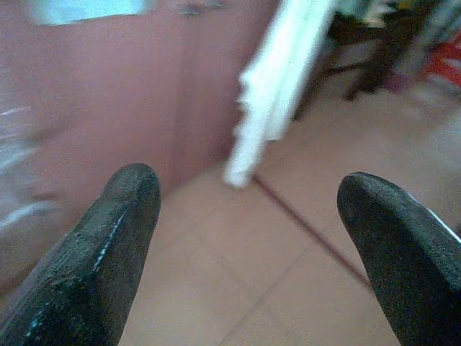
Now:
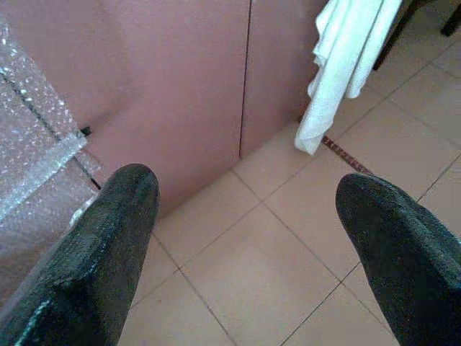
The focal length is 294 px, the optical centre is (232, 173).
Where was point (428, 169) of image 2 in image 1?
[334, 204]
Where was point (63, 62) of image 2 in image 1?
[17, 78]
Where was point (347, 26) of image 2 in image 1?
[263, 81]
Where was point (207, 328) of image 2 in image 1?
out of view
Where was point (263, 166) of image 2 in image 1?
[194, 196]
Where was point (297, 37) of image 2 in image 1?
[226, 85]
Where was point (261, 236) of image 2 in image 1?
[189, 261]
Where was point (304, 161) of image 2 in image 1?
[232, 193]
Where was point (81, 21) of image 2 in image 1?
[39, 48]
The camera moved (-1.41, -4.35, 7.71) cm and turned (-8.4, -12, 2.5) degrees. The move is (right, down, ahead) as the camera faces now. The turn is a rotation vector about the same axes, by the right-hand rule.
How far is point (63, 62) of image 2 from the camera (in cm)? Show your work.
In image 1: (17, 78)
Lens distortion: small
Corrected for the turn = (17, 78) rotated by (8.4, 12, -2.5) degrees = (87, 50)
Parallax in x = 87 - 63 = 24 px
Pixels from centre = 87 - 232 = -145 px
Depth = (focal length × move right - pixels from centre × move ahead) / parallax = (294 × (-1.41) - (-145) × 7.71) / 24 = (-414.54 - (-1117.95)) / 24 = 703.41 / 24 = 29.3 cm
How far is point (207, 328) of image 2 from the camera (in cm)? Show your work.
In image 1: out of view, so can't triangulate
Depth by eye ≈ 69.8 cm
